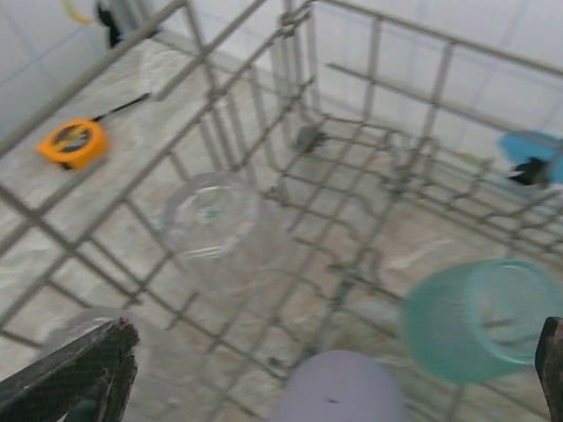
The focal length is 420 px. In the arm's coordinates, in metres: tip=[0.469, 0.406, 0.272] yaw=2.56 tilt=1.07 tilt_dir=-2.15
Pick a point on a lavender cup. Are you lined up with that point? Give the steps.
Lavender cup: pixel (337, 402)
Where the gripper would land if lowered straight down: (336, 414)
Gap right in the image: about 0.001 m
Gap up in the image: about 0.006 m
Image right, in the arm's axes = (cos(yaw), sin(yaw)) = (cos(2.56), sin(2.56)) = (-0.836, 0.549)
Image up, in the arm's axes = (-sin(yaw), cos(yaw)) = (-0.549, -0.836)
Move = gap right * image right + gap up * image up = 0.001 * (-0.836, 0.549) + 0.006 * (-0.549, -0.836) = (-0.004, -0.004) m
New position = tip + move = (0.469, 0.406) + (-0.004, -0.004) = (0.465, 0.402) m
Length of the move = sqrt((-0.004)^2 + (-0.004)^2) = 0.006 m
Lined up (within 0.02 m)? 0.006 < 0.02, so yes
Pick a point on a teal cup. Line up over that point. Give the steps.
Teal cup: pixel (481, 319)
Where the gripper would land if lowered straight down: (336, 414)
Gap right in the image: about 0.074 m
Gap up in the image: about 0.042 m
Image right, in the arm's axes = (cos(yaw), sin(yaw)) = (cos(2.56), sin(2.56)) = (-0.836, 0.549)
Image up, in the arm's axes = (-sin(yaw), cos(yaw)) = (-0.549, -0.836)
Move = gap right * image right + gap up * image up = 0.074 * (-0.836, 0.549) + 0.042 * (-0.549, -0.836) = (-0.085, 0.006) m
New position = tip + move = (0.469, 0.406) + (-0.085, 0.006) = (0.384, 0.412) m
Length of the move = sqrt((-0.085)^2 + 0.006^2) = 0.085 m
Lined up before the move (within 0.02 m)? 0.085 >= 0.02, so no
